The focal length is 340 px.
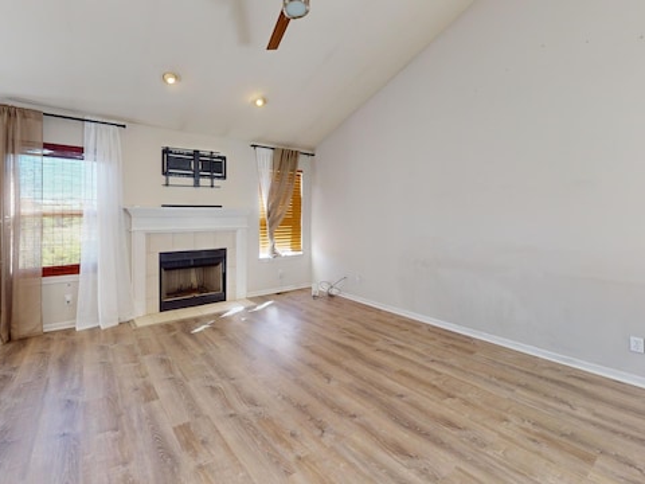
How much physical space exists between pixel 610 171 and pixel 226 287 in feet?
14.9

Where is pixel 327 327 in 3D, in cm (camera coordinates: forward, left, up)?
(403, -4, -102)

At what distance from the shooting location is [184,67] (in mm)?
3421

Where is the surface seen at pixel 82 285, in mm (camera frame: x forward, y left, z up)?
(3739, 2794, -507)

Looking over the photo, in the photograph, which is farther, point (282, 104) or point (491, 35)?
point (282, 104)

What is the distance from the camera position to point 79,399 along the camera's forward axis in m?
2.32

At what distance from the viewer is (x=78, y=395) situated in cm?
237

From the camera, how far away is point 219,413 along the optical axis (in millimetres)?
2237

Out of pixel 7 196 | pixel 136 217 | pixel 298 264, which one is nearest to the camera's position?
pixel 7 196

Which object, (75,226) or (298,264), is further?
(298,264)

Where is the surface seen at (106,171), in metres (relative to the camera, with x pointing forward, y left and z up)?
(3.83, 2.57, 0.84)

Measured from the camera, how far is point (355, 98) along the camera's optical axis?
4783 millimetres

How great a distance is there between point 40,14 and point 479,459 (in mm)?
4350

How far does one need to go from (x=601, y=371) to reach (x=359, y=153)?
3.67 metres

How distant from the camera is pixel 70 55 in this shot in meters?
2.94

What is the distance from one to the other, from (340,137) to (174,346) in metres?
3.87

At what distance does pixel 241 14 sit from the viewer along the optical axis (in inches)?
119

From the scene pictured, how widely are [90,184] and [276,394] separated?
10.6ft

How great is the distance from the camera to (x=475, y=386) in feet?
8.92

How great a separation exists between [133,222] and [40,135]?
1.29 m

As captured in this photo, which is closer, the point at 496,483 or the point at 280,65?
the point at 496,483

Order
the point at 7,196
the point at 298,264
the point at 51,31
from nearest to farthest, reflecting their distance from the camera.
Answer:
the point at 51,31 → the point at 7,196 → the point at 298,264

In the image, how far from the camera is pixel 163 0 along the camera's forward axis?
2695 millimetres
